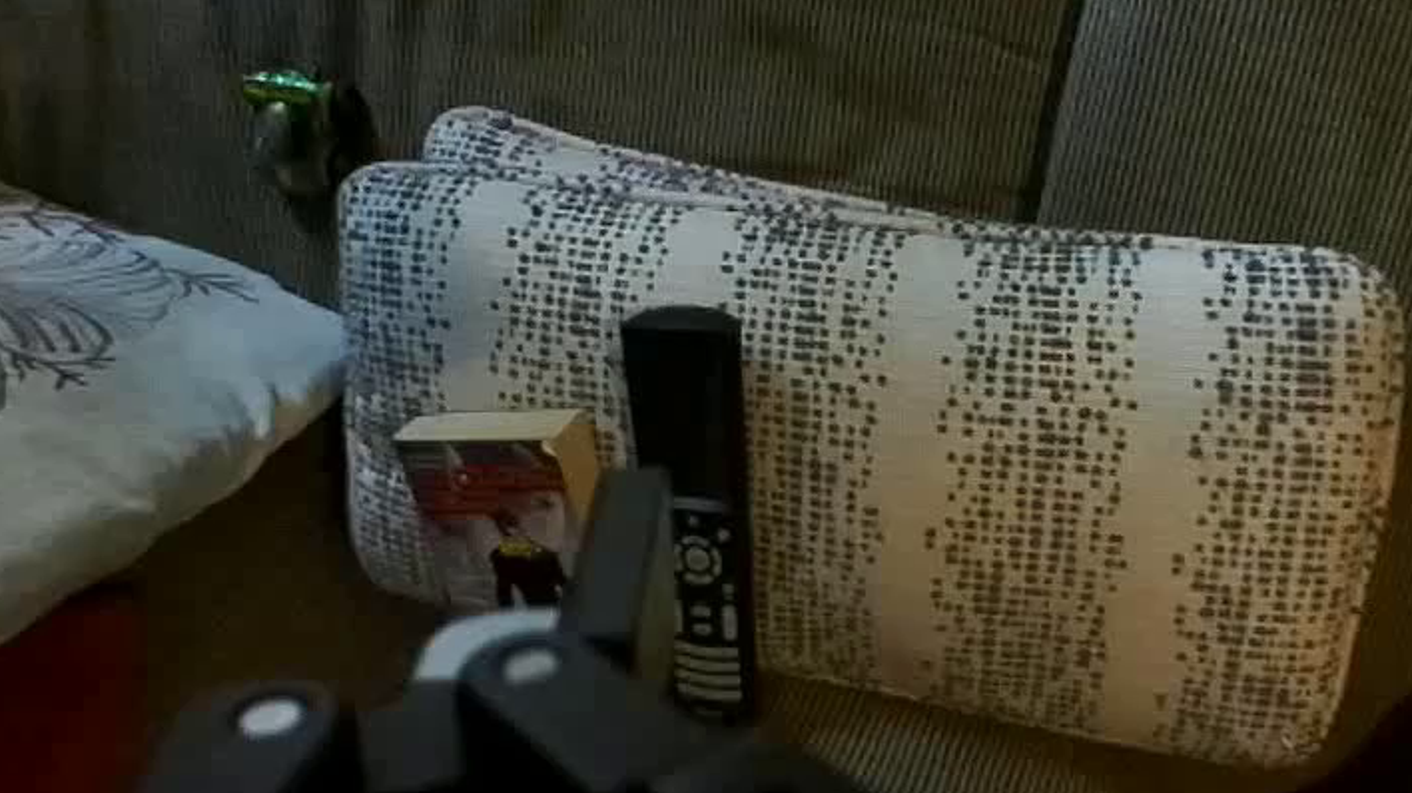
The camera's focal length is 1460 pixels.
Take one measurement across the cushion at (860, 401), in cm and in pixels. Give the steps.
Actual size ≈ 24.9 cm
Opposite edges: (834, 680), (878, 214)
Size in the image = √((878 - 834)² + (680 - 214)²) = 468 px
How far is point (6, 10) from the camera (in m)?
0.99
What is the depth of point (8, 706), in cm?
76.0
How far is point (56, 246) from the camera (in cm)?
94.5
